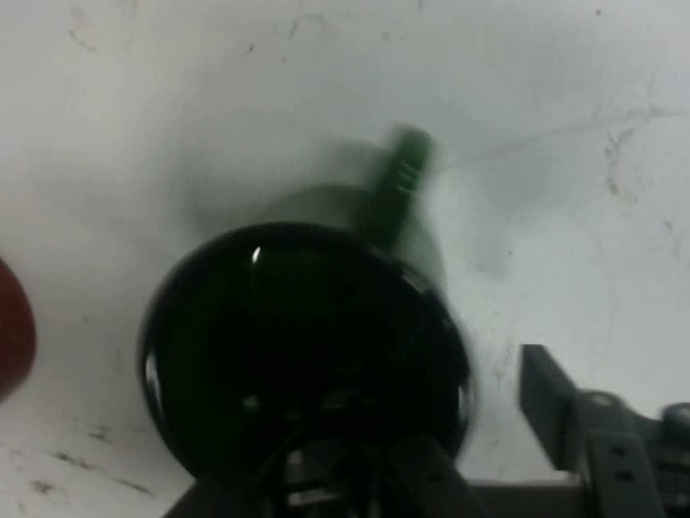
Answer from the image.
* **true distance the spot at x=415, y=150 to the spot at x=21, y=335:** 17.4cm
* **the spot at x=21, y=335 observed depth:** 26.6cm
* **the spot at x=256, y=63 z distance from camera:** 23.0cm
* **viewer distance to the spot at x=106, y=407:** 28.7cm
* **distance from camera to the spot at x=91, y=248:** 26.2cm
